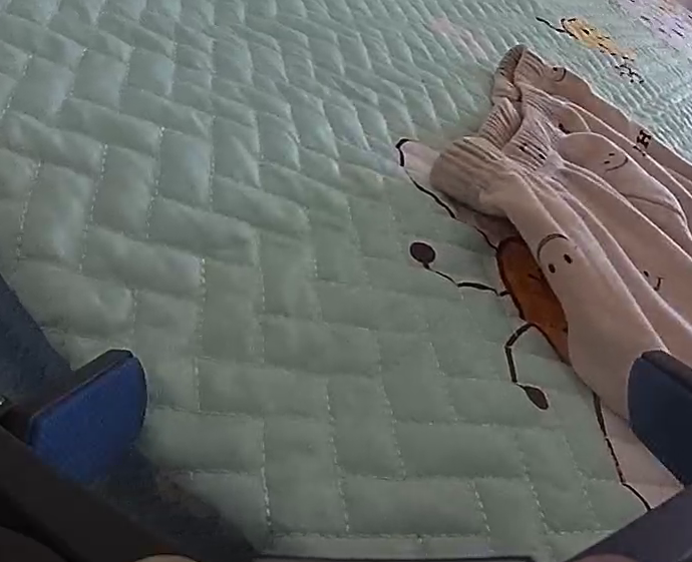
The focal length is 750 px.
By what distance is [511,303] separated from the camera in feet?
0.737

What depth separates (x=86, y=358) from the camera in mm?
156

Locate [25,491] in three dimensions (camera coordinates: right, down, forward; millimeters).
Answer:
(-36, 24, 77)

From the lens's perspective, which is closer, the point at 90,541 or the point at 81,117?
the point at 90,541

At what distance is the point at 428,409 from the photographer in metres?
0.178

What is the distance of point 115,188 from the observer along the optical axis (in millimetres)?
187

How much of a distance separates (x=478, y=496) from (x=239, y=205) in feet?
0.327

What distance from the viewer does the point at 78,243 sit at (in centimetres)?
17.1

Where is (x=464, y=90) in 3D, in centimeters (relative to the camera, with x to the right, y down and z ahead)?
(5.9, -9.5, 36.4)

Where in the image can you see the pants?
(671, 229)

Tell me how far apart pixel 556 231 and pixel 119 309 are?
0.418 ft

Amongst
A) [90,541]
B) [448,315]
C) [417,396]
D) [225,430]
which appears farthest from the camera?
[448,315]

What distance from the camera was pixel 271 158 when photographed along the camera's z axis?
22.8 cm

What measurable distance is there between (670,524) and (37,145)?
0.169m

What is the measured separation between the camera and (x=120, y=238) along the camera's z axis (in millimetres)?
178

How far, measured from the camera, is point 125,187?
189 millimetres

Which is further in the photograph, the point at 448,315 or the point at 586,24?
the point at 586,24

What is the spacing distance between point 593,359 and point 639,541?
14.4 cm
